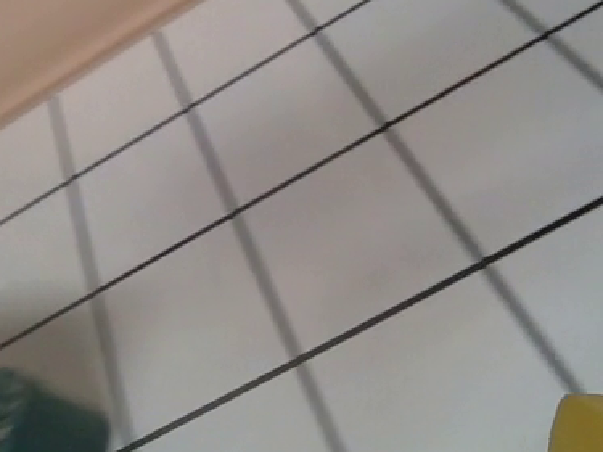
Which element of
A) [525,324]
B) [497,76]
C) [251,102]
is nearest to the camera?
[525,324]

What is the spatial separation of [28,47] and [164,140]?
17.0cm

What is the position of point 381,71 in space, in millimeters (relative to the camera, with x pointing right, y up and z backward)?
(48, 94, -390)

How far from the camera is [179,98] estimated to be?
1.440 feet

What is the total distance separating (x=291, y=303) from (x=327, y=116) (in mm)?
120

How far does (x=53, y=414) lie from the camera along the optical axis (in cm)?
29.1

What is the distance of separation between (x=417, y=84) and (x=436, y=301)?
135 mm

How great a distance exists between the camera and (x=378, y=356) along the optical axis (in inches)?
12.11

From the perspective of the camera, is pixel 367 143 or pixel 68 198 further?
pixel 68 198

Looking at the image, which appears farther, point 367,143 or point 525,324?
point 367,143

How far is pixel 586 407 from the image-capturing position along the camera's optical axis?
90mm

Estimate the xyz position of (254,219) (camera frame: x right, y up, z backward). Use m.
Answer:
(-0.028, 0.004, -0.368)

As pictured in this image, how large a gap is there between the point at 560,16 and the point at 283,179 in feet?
0.584

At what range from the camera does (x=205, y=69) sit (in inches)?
17.47

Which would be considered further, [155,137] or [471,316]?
[155,137]

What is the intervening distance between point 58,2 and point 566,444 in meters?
0.488

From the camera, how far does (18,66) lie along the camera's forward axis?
1.637 ft

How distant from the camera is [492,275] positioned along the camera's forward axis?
0.309m

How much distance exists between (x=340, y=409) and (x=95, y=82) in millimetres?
320

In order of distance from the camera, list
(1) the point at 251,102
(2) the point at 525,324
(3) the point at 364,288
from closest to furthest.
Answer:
(2) the point at 525,324 < (3) the point at 364,288 < (1) the point at 251,102

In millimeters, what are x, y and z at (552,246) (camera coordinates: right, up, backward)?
(114, -9, -307)

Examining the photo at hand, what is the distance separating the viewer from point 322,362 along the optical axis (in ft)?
1.032

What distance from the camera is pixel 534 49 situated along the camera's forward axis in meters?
0.362
